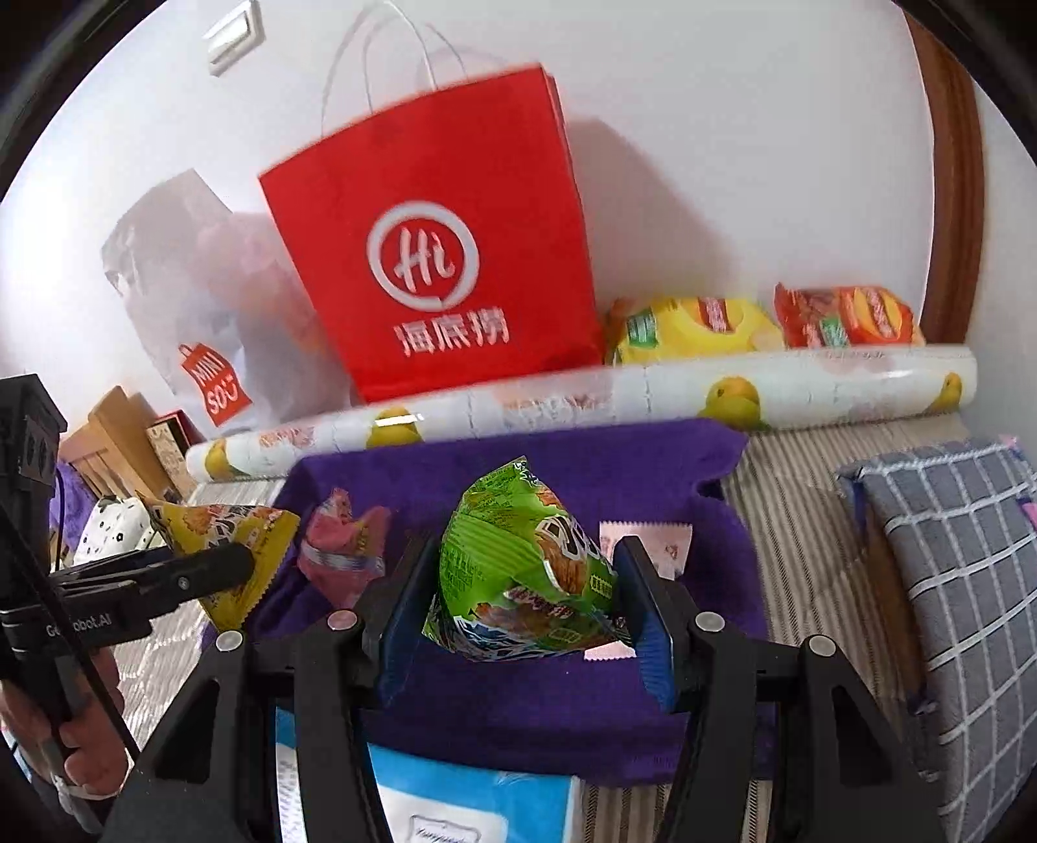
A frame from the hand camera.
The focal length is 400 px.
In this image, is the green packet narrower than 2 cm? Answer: No.
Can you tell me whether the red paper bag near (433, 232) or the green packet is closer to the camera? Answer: Pretty sure it's the green packet.
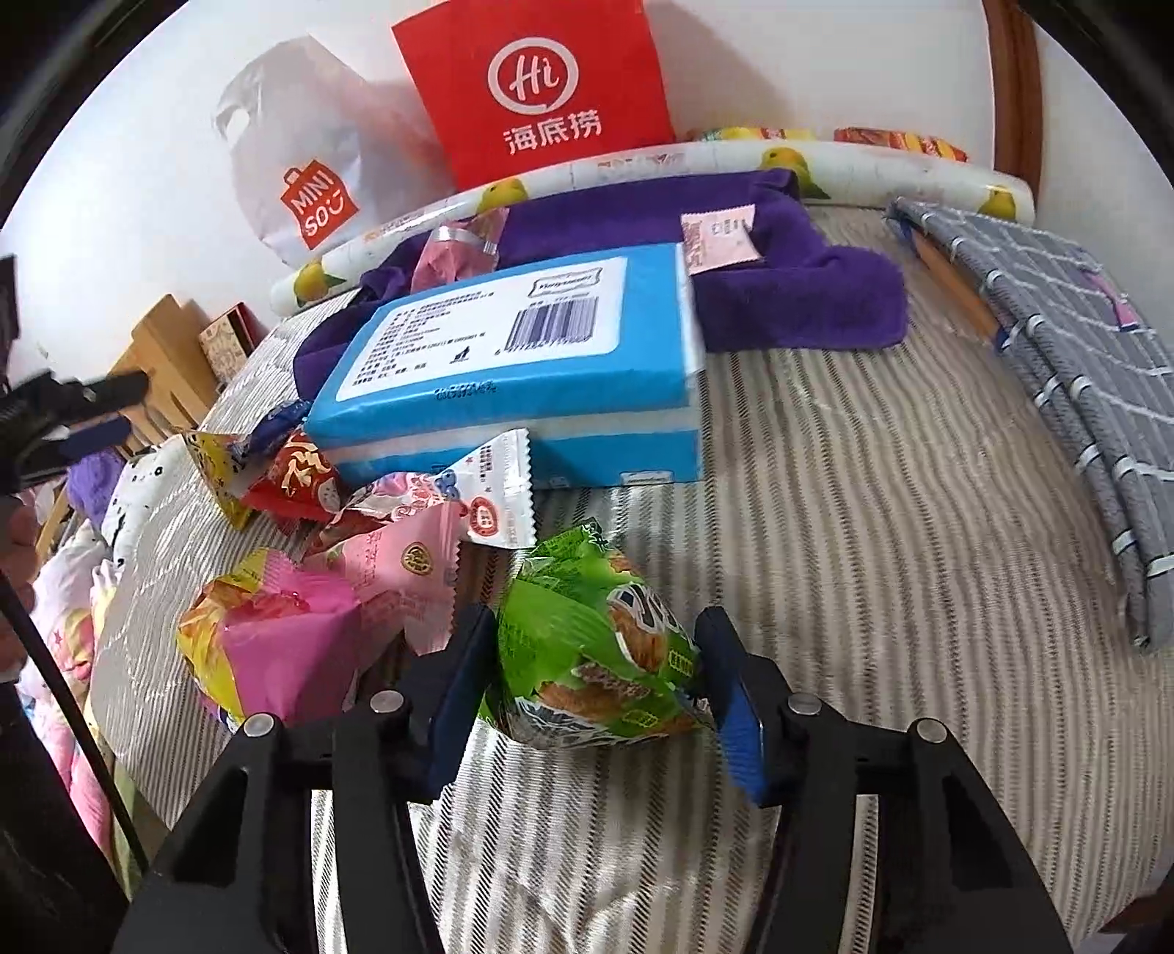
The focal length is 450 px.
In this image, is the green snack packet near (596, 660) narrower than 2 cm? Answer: No.
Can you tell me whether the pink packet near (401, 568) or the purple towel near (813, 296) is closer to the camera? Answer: Pretty sure it's the pink packet.
